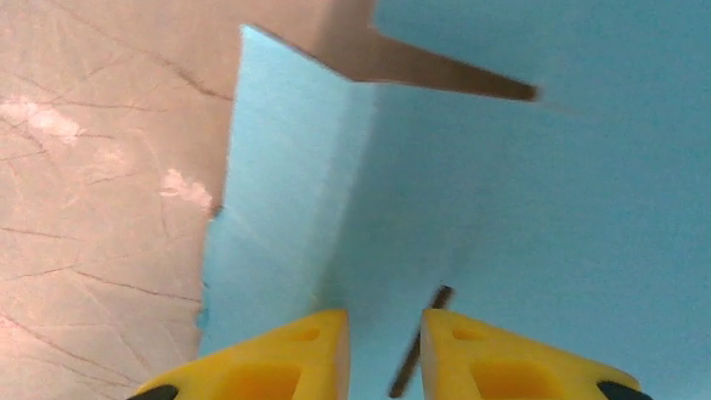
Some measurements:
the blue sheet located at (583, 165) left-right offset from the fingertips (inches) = right by 2.0
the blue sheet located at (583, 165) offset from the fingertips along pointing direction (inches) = 1.5
